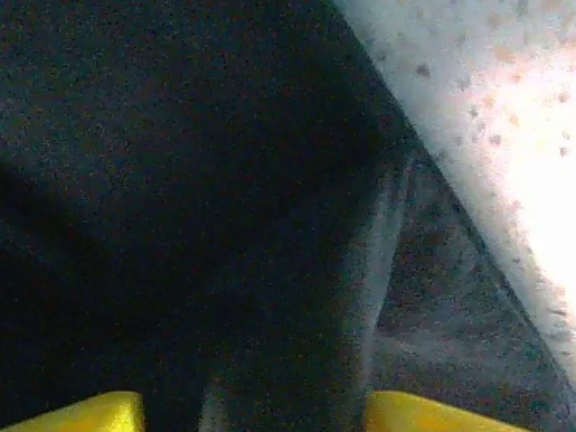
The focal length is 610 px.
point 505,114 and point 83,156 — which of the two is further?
point 83,156

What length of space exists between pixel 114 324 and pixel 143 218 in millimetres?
41

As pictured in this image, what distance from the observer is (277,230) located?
0.130 meters

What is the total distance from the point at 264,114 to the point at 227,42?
0.016 metres

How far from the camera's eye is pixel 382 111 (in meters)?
0.116

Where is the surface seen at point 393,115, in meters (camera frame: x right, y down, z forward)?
(0.020, -0.019, 0.118)

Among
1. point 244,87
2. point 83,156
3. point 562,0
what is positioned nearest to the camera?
point 562,0

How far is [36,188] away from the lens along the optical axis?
0.149 m

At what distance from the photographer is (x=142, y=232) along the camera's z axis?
14.9cm

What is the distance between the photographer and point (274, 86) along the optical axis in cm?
11.7

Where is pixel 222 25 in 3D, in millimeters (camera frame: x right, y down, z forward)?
(-12, -36, 113)

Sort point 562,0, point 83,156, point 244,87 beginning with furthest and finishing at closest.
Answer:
1. point 83,156
2. point 244,87
3. point 562,0

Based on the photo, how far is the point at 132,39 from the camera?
0.120 m

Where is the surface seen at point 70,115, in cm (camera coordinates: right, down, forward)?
(-4.9, -2.3, 13.4)

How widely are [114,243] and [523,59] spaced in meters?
0.104

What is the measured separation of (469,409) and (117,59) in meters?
0.118

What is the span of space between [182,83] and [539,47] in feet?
0.218

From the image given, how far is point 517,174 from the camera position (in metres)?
0.118

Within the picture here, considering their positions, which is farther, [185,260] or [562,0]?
[185,260]

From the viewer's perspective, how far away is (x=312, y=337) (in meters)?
0.107

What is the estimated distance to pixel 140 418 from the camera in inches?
3.55

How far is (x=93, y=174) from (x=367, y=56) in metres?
0.070

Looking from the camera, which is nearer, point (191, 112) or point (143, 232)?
point (191, 112)
